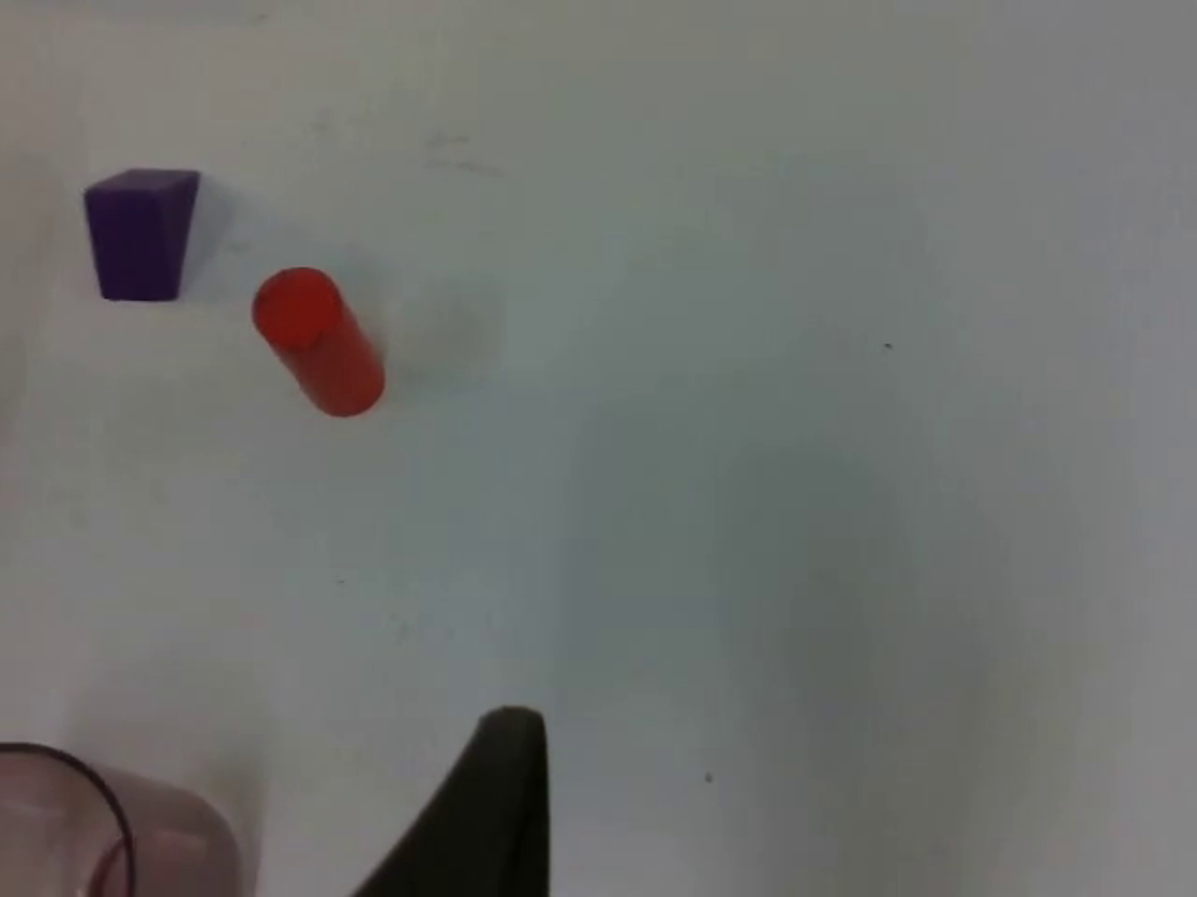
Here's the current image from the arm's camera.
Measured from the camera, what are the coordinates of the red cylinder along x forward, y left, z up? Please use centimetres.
(36.6, 9.3, 5.2)
